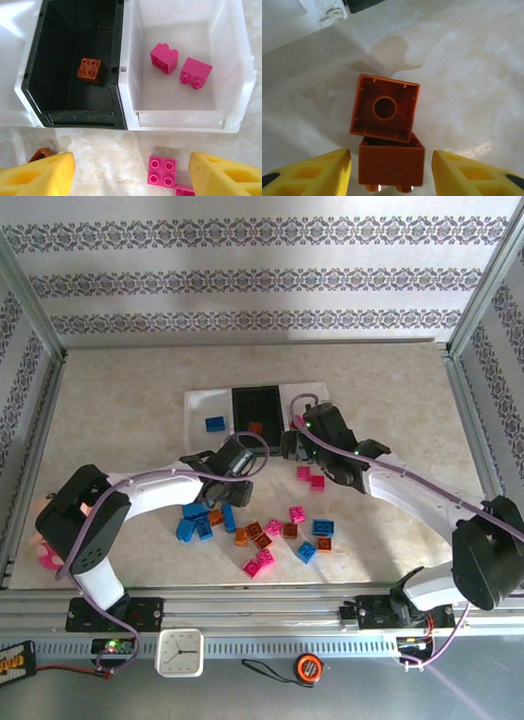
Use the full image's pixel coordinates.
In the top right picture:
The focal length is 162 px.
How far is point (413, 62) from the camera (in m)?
0.11
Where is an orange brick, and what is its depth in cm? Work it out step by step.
Position in the image: (391, 156)
Opposite edges: (359, 161), (424, 163)
Apparent size = sqrt((424 - 359)^2 + (163 - 161)^2) = 65 px
Physical size ≈ 3.1 cm
Depth = focal length * physical size / apparent size = 162 * 3.1 / 65 = 7.7 cm
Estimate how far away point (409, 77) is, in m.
0.11
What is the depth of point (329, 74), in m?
0.10
